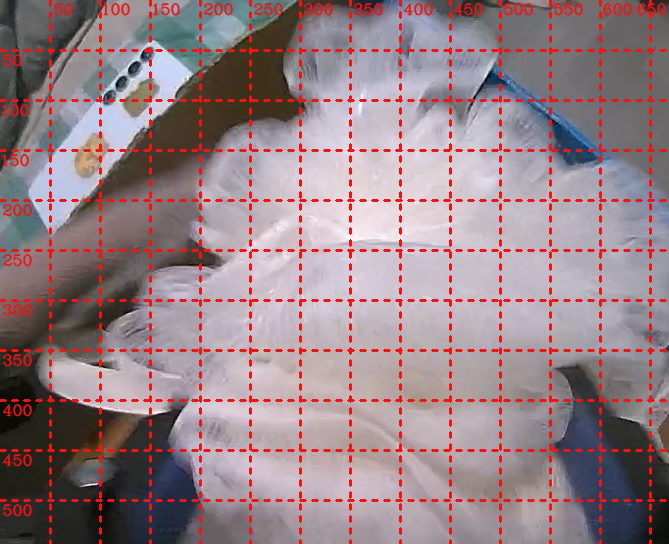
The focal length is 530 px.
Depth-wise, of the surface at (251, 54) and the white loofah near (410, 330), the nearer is the white loofah near (410, 330).
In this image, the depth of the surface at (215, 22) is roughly 358 millimeters.
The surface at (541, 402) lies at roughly 97 millimeters from the camera.
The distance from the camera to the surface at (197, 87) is 212 millimeters.
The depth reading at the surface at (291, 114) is 261 millimeters.
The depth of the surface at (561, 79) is 970 millimeters.
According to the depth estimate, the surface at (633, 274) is 111 millimeters from the camera.
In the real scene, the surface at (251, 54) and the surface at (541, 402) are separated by 185 millimeters, point to point.
